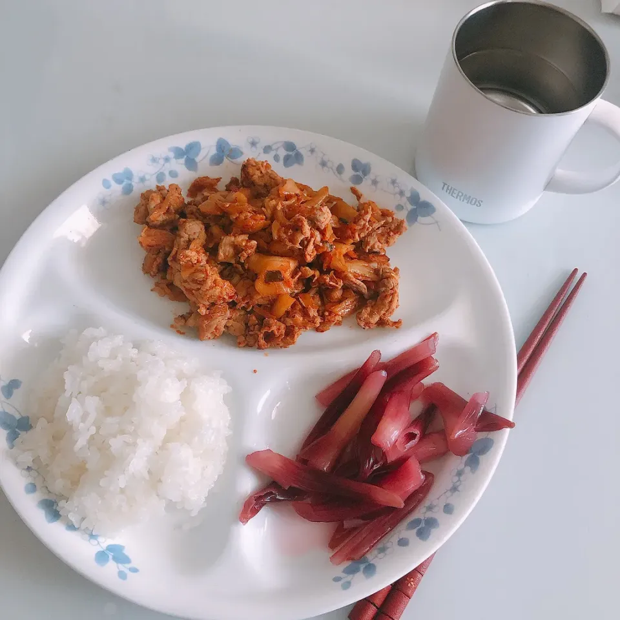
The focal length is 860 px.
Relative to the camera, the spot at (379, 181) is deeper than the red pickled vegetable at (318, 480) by 66 mm.
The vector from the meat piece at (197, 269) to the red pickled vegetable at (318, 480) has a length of 122 mm.
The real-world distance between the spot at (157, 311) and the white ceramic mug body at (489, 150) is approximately 195 mm.
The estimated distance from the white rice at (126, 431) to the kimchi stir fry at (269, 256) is 116 mm.
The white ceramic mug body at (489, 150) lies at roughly 448 mm from the camera.
